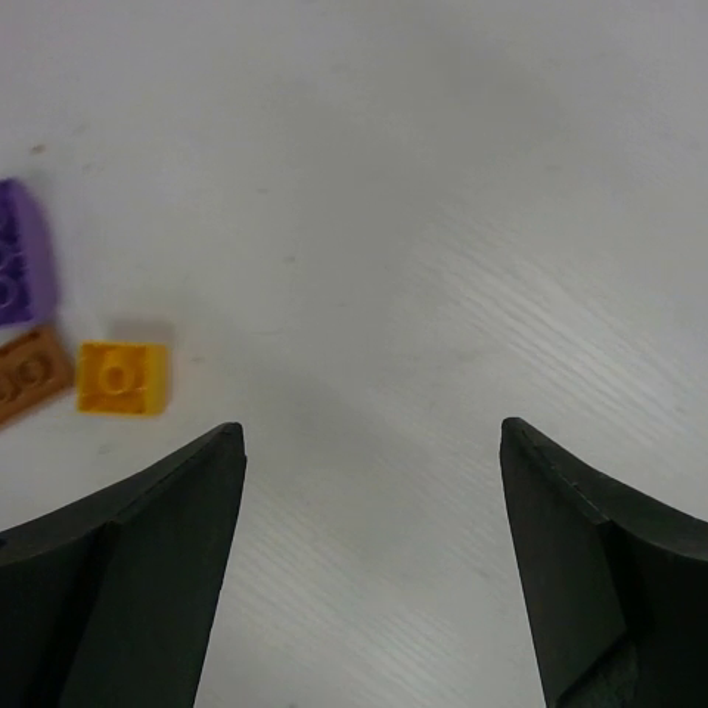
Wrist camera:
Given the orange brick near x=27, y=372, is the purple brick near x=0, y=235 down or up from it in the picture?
up
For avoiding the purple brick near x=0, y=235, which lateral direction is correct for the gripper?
right
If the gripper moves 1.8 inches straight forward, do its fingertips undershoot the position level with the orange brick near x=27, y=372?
yes
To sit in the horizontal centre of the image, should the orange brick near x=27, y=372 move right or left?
right
